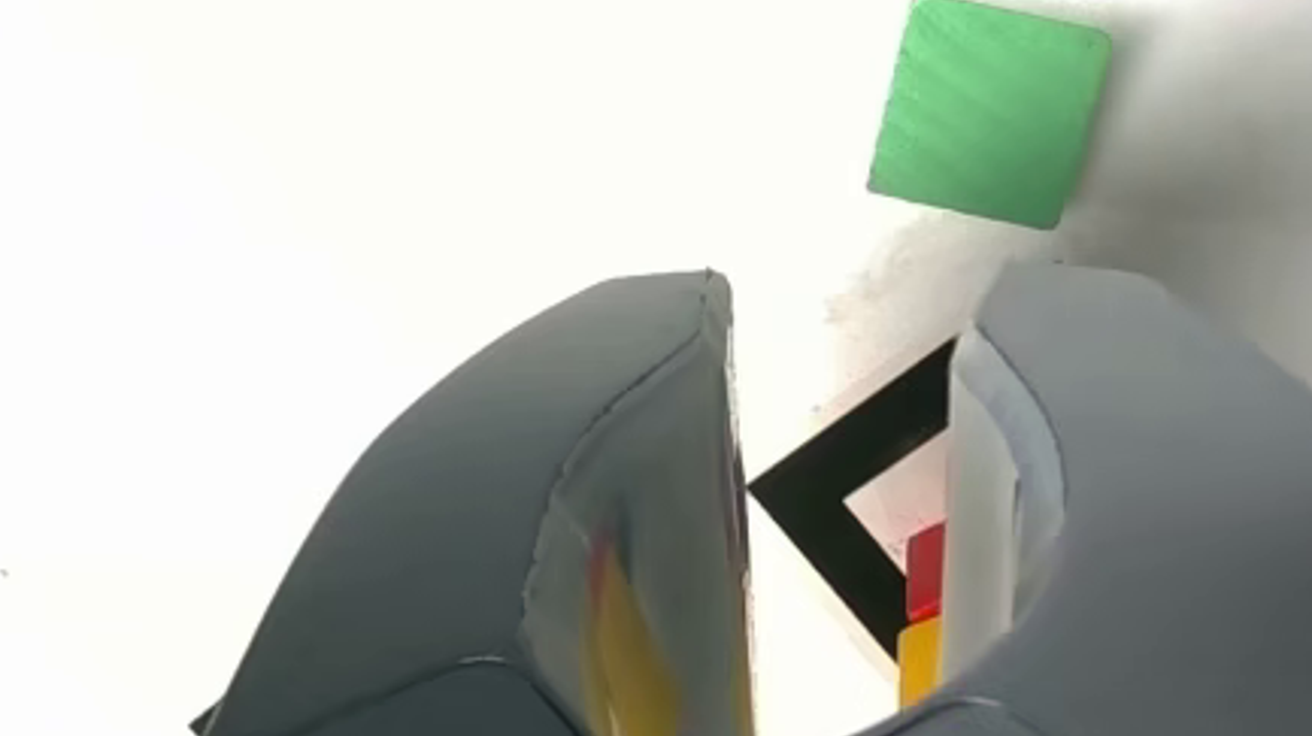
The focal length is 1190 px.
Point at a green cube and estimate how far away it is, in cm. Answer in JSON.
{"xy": [998, 89], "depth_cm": 23.6}
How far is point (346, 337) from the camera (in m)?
0.31
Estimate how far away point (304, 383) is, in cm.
31.7
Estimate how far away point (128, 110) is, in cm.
29.8
